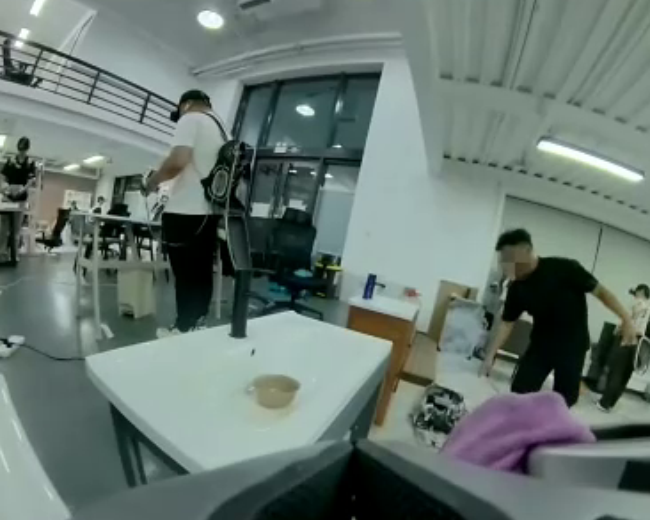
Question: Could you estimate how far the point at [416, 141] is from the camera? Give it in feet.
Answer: 12 ft

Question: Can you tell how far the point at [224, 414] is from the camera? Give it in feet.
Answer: 1 ft

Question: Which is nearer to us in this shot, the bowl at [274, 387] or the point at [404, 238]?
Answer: the bowl at [274, 387]

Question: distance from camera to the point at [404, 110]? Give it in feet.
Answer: 12 ft

